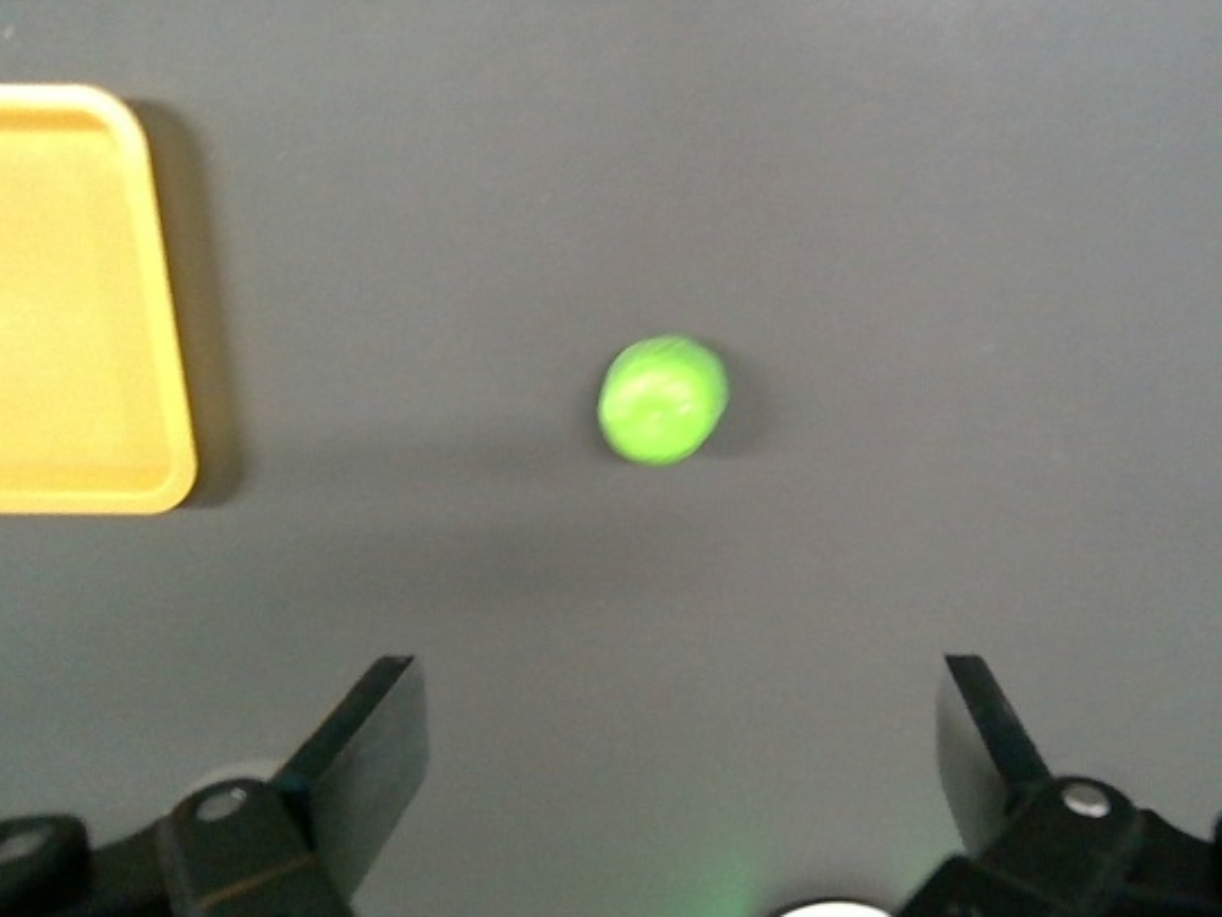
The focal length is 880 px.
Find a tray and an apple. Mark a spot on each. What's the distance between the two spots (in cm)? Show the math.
Tray: at (84, 297), depth ≈ 55.8 cm
Apple: at (662, 398), depth ≈ 50.0 cm
Gap across the image ≈ 38.3 cm
Depth gap = 55.8 - 50.0 = 5.8 cm
Distance = √(gap across the image² + depth gap²) = √(38.3² + 5.8²) = 38.7 cm
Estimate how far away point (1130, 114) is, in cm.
51.9
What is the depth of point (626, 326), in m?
0.557
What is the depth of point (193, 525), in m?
0.595
